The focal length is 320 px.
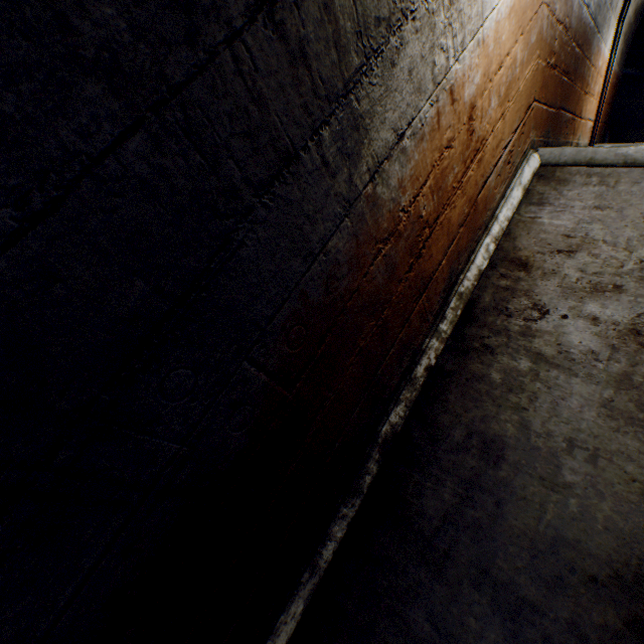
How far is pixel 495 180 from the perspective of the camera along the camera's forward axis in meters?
2.55

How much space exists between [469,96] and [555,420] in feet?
6.50

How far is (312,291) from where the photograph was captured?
1.29m

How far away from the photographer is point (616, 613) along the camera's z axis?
4.96 feet

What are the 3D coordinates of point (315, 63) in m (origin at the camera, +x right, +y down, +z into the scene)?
(-0.02, -0.79, 0.98)

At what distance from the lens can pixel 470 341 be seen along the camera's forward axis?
247 centimetres

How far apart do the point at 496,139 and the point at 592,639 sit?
290cm

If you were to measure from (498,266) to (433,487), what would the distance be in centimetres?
183

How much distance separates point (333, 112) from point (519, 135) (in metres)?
2.38

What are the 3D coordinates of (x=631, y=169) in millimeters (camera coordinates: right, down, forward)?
(2564, -1263, 2668)

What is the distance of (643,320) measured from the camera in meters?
2.08

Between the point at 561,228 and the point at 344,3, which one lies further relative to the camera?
the point at 561,228

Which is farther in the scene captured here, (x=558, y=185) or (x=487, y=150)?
(x=558, y=185)

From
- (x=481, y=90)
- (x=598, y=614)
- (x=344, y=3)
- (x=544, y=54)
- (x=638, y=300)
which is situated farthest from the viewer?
(x=544, y=54)

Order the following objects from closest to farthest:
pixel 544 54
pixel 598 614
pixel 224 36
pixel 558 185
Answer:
1. pixel 224 36
2. pixel 598 614
3. pixel 544 54
4. pixel 558 185

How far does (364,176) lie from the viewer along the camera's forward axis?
52.2 inches

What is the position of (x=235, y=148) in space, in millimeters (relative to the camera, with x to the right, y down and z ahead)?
(-234, -472, 875)

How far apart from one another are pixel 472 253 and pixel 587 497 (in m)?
1.78

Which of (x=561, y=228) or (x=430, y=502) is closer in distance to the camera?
(x=430, y=502)

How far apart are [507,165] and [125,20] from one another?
9.49 feet

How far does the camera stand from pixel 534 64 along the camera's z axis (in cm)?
243

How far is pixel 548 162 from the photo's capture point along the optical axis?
3031 millimetres

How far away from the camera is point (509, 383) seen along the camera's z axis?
2205mm
